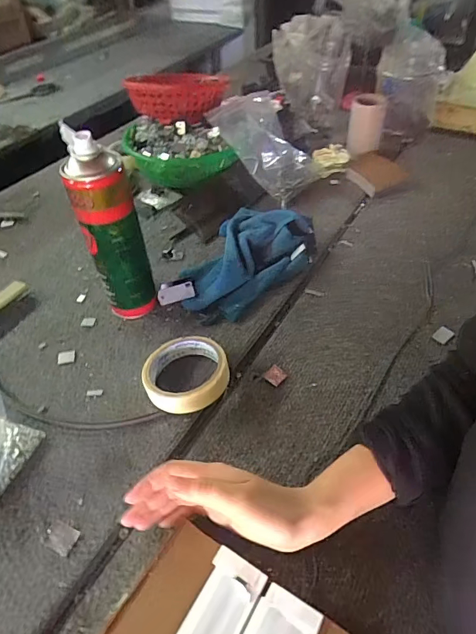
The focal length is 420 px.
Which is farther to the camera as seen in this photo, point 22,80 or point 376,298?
point 22,80

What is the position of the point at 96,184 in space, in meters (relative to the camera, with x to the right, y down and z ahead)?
(-0.139, -0.130, 0.415)

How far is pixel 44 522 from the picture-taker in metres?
0.381

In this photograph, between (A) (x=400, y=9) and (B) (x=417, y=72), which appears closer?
(B) (x=417, y=72)

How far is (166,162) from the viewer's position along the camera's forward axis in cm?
69.7

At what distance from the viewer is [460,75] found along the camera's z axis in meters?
1.036

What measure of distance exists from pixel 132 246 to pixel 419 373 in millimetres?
358

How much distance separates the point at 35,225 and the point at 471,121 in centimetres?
88.6

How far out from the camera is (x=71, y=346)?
0.527m

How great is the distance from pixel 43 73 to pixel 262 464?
1.449 metres

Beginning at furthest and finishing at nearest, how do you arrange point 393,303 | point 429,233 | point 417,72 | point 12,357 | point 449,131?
point 449,131
point 417,72
point 429,233
point 393,303
point 12,357

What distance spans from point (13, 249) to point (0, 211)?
10.9 cm

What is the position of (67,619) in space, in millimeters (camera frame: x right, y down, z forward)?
(-134, 238, 333)

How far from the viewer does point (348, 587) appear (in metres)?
0.344

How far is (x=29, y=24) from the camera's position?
54.27 inches

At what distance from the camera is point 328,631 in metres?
0.309

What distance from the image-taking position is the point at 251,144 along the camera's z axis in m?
0.708

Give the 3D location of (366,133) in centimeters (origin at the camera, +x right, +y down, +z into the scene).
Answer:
(24.7, -35.3, 81.4)

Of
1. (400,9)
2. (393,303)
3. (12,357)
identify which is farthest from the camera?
(400,9)

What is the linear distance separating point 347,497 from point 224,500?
0.325 ft

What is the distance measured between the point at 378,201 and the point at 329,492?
521 mm

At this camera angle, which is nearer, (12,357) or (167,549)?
(167,549)

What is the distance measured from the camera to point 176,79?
74.8cm
